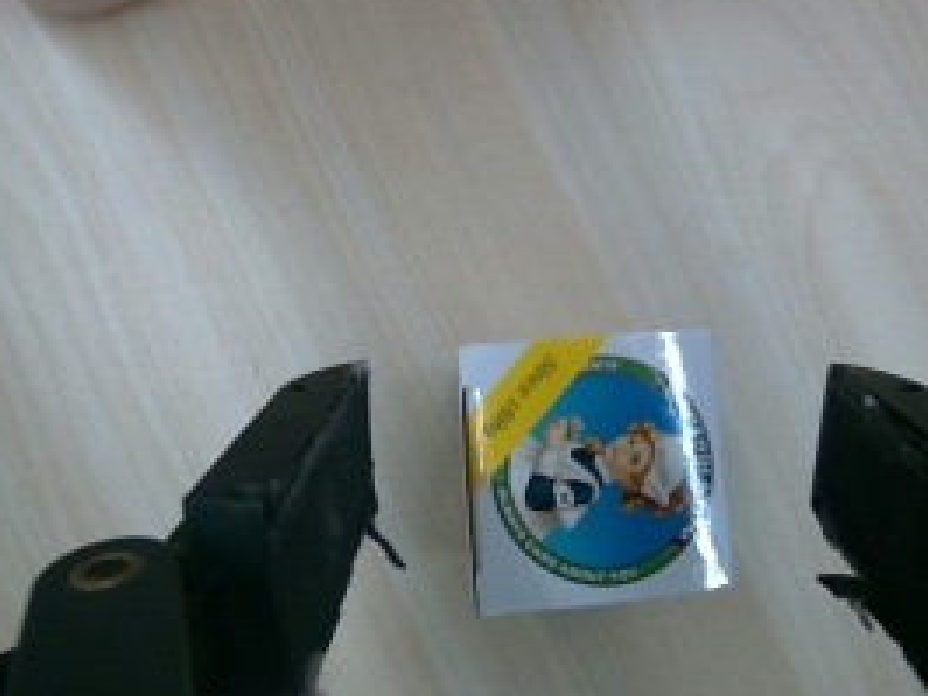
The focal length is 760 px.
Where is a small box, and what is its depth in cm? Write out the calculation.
Position in the image: (597, 512)
Endpoints: (584, 339), (605, 604)
Apparent size = √((605 - 584)² + (604 - 339)²) = 266 px
Real size ≈ 4.4 cm
Depth = focal length × real size / apparent size = 760 × 4.4 / 266 = 12.6 cm
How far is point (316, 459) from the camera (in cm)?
8.0
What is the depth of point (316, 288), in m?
0.19
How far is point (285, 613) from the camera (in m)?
0.07
